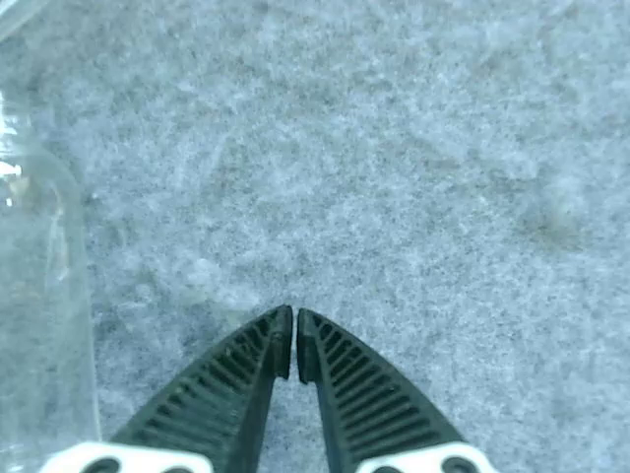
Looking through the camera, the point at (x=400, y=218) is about 142 mm away.
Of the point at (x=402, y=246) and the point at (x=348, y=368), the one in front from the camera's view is the point at (x=348, y=368).
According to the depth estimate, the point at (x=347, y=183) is 145 mm from the camera.
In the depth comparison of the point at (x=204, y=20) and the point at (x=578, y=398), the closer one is the point at (x=578, y=398).
